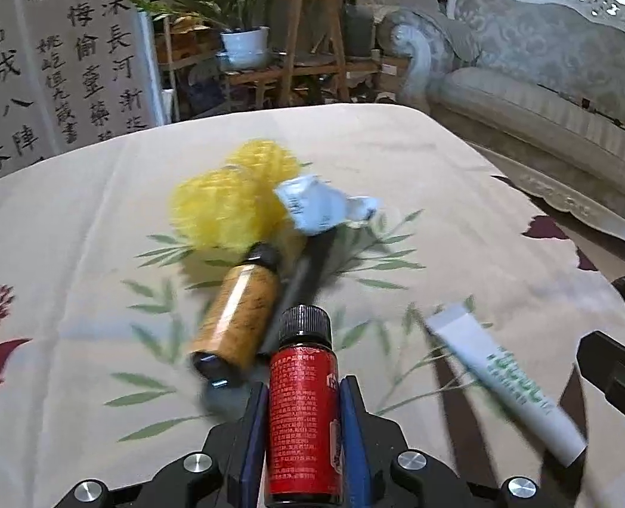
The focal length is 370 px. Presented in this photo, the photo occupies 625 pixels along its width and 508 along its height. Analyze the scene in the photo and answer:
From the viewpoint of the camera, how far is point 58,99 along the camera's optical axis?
697 mm

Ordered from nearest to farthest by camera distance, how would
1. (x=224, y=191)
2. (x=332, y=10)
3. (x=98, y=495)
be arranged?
(x=98, y=495), (x=224, y=191), (x=332, y=10)

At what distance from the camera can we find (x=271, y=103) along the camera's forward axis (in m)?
1.321

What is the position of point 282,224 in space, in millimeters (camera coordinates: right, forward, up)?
(-16, 195, 16)

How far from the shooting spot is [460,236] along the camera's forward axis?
21.9 cm

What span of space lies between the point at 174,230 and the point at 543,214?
0.882 feet

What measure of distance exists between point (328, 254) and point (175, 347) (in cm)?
9.5

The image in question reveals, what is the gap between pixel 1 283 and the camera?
0.600 ft

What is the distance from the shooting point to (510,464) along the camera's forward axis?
0.369 ft

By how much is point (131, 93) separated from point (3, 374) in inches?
38.08

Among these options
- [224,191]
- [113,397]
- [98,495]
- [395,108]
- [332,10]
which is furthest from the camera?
[332,10]

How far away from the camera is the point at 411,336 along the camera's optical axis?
6.34 inches

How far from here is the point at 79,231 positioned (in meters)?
0.222

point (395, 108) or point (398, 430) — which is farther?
point (395, 108)

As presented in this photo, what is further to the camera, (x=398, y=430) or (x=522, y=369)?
(x=522, y=369)

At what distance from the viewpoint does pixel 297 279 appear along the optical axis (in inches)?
6.93

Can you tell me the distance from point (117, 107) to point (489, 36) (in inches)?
73.10

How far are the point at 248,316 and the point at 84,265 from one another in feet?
0.417

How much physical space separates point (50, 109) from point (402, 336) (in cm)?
96.1

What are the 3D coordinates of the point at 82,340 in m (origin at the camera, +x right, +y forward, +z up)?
(-0.115, 0.153, -0.040)

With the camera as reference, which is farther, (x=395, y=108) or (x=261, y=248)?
(x=395, y=108)

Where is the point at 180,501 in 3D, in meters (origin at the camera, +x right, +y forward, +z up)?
(-0.026, 0.057, -0.048)

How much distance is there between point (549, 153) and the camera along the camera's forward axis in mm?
1241
